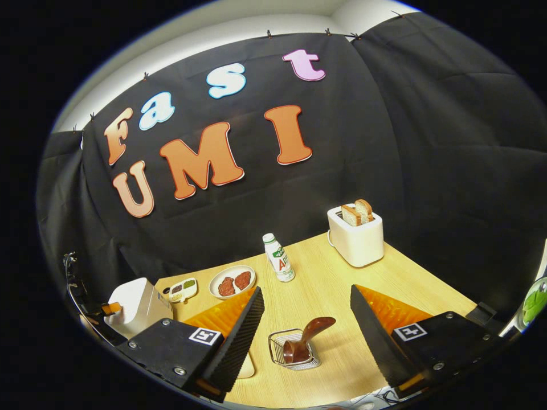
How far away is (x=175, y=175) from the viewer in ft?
2.560

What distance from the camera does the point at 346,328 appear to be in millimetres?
292

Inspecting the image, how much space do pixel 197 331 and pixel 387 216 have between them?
1051 millimetres

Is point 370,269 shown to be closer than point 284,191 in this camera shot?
Yes

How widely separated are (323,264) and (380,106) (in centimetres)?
94.3

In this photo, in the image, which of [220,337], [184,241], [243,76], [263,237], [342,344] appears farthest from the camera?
[184,241]

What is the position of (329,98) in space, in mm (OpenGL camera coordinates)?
(249, 600, -728)

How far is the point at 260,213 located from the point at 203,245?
362 mm

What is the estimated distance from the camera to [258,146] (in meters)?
0.770

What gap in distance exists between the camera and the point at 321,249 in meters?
0.666

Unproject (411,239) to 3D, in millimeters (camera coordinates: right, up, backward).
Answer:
(795, -230, -830)

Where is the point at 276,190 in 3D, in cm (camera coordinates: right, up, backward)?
(1.3, 7.3, -81.8)

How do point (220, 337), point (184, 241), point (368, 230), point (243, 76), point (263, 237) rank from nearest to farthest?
point (220, 337)
point (368, 230)
point (263, 237)
point (243, 76)
point (184, 241)

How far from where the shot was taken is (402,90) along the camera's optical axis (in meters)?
0.572

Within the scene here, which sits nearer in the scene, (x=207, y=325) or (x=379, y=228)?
(x=207, y=325)

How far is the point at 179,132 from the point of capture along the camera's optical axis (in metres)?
0.735

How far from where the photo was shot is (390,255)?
0.467 meters

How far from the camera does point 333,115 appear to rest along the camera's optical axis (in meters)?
0.747

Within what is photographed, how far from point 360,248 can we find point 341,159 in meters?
0.522

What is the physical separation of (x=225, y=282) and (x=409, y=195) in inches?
40.27

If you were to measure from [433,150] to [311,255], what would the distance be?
0.765m

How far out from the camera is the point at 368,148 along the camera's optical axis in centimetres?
79.0

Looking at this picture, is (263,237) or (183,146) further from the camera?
(183,146)
